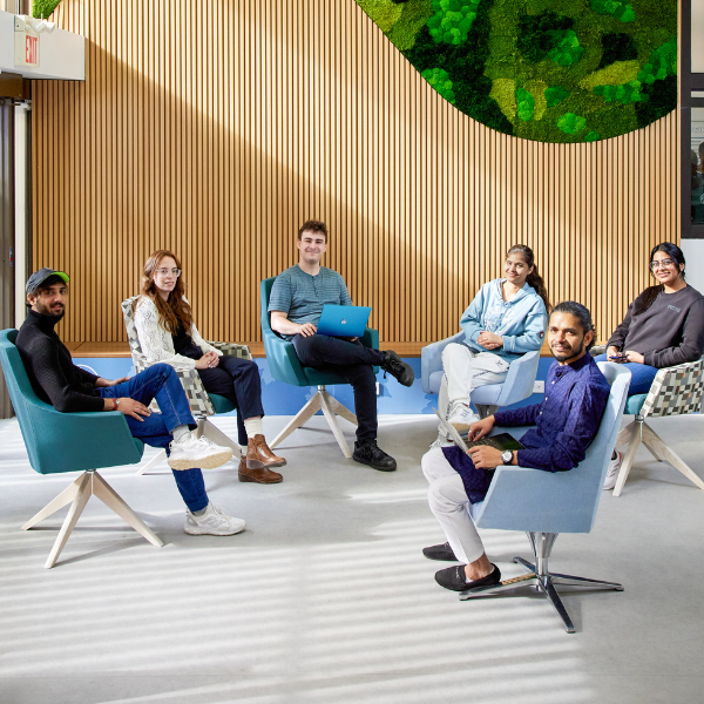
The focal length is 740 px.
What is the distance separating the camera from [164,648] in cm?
236

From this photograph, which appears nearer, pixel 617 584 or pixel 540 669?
pixel 540 669

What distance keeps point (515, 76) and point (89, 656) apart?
5817 mm

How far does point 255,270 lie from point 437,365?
89.1 inches

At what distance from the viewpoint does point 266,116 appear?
638 centimetres

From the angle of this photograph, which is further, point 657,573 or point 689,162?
point 689,162

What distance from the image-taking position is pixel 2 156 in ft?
18.2

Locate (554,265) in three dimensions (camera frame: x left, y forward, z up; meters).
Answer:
(-1.81, 6.56, 0.77)

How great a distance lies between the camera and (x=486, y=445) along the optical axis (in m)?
2.61

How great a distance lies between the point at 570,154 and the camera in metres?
6.49

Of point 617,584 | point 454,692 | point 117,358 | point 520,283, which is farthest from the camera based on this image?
point 117,358

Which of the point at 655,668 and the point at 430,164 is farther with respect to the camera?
the point at 430,164

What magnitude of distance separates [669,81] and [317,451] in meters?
4.54

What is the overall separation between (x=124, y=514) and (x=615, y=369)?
7.05 ft

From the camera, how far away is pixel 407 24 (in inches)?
251

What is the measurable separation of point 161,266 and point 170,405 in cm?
117

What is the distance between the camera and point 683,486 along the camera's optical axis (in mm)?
4164

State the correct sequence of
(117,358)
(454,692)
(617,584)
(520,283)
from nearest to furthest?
(454,692) < (617,584) < (520,283) < (117,358)

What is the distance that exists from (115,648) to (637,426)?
10.1ft

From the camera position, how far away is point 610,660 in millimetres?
2293

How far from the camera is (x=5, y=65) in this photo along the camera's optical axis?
553 cm

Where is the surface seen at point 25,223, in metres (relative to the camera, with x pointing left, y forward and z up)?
(2.67, 6.00, 1.05)

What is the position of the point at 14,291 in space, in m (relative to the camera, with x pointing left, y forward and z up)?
(2.64, 5.76, 0.47)
